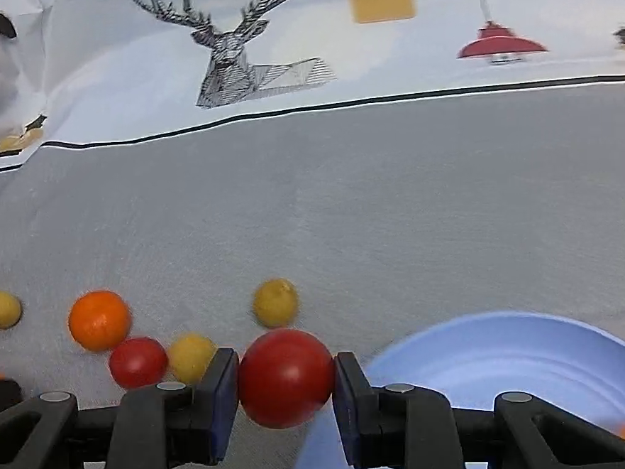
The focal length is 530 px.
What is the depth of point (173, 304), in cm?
33.8
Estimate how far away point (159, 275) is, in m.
0.355
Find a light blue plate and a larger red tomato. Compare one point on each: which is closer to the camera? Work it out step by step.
Light blue plate: at (505, 353), depth ≈ 25.4 cm
Larger red tomato: at (285, 378), depth ≈ 12.7 cm
Compare the depths: 12.7 < 25.4
Closer: larger red tomato
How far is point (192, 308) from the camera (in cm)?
33.4
